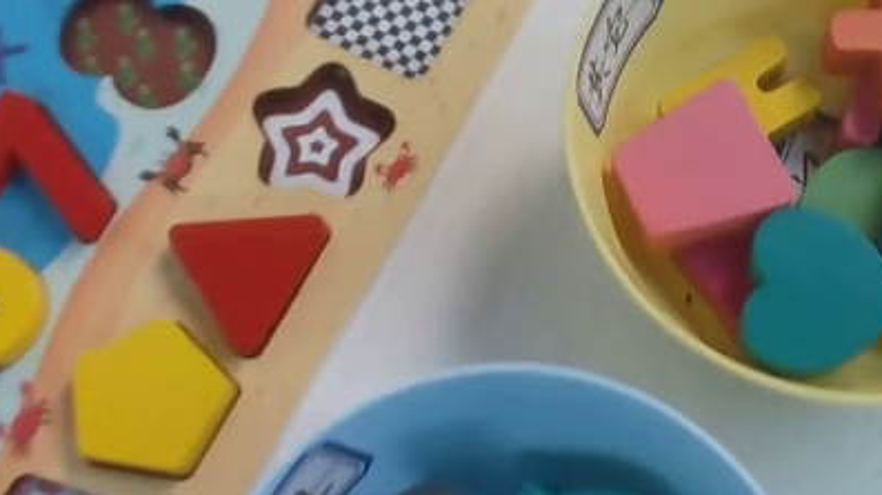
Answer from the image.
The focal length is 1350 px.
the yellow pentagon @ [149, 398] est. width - 3.5 cm
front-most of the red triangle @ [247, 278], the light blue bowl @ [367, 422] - the light blue bowl
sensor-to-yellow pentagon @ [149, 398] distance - 29.9 cm
